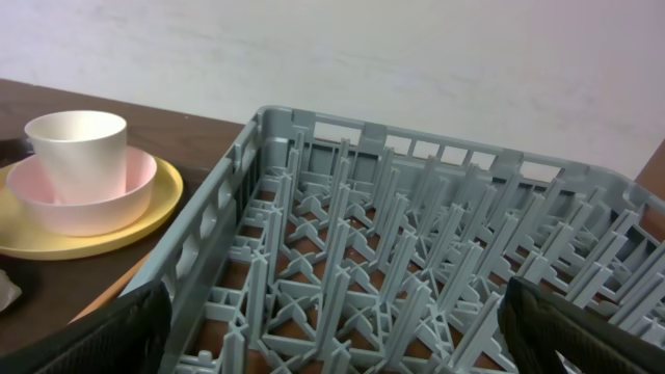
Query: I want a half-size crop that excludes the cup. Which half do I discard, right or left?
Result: left
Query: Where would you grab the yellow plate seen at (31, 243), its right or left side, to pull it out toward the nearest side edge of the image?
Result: left
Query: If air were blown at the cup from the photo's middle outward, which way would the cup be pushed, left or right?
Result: left
